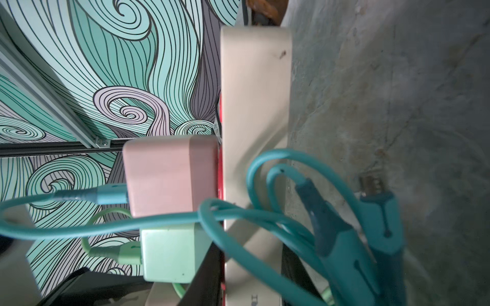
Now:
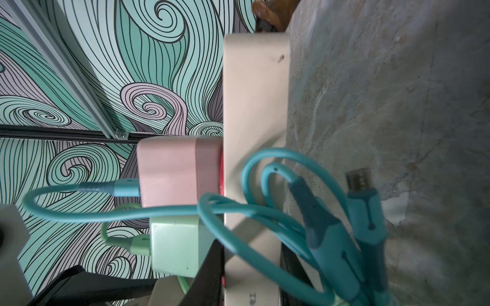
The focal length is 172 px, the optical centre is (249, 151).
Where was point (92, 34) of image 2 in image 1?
[48, 38]
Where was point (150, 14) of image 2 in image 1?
[110, 10]
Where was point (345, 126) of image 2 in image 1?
[315, 114]
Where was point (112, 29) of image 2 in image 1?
[70, 31]
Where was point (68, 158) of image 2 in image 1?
[48, 173]
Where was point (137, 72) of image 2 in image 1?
[108, 75]
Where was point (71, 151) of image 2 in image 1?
[50, 165]
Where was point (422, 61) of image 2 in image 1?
[384, 32]
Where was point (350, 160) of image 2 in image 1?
[321, 151]
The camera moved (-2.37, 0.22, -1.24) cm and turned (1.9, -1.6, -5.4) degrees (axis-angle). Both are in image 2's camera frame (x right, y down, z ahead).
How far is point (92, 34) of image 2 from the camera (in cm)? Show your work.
Match in image 1: (48, 38)
Lens distortion: small, but non-square pixels can throw off triangulation
Depth ≈ 33.8 cm
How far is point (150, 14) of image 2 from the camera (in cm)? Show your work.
Match in image 1: (110, 10)
Lens distortion: small, but non-square pixels can throw off triangulation
Depth ≈ 31.9 cm
